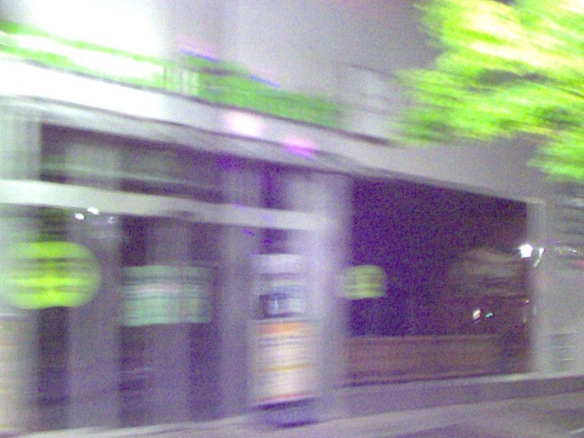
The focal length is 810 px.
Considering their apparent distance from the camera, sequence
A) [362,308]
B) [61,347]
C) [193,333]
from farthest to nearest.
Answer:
[362,308] > [61,347] > [193,333]

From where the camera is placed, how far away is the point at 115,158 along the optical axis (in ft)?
27.6

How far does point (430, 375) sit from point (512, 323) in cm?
245

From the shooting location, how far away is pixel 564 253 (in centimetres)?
1307

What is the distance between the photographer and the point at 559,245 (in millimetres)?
13018

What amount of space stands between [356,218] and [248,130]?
26.9ft

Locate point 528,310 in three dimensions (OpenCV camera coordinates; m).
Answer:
(3.70, 1.39, 12.68)

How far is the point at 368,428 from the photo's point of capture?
8533 millimetres

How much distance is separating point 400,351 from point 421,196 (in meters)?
4.30

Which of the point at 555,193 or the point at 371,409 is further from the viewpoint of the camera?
the point at 555,193

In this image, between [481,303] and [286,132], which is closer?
[286,132]

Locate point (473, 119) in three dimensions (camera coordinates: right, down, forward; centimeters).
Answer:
(142, -74, 647)

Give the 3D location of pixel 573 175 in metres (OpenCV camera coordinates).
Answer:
(1.87, -0.27, 5.48)

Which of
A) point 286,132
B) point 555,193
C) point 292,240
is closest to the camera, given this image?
point 286,132

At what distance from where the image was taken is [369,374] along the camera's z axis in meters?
10.4

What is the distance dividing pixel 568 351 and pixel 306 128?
643cm

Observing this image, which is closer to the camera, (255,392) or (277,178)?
(255,392)

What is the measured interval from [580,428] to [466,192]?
5.42 m

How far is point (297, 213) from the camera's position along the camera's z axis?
9694 millimetres

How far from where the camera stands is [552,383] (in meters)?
12.6

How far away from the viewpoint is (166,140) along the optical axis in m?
8.32

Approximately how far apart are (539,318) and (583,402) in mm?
1604

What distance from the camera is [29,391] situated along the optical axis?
41.0ft
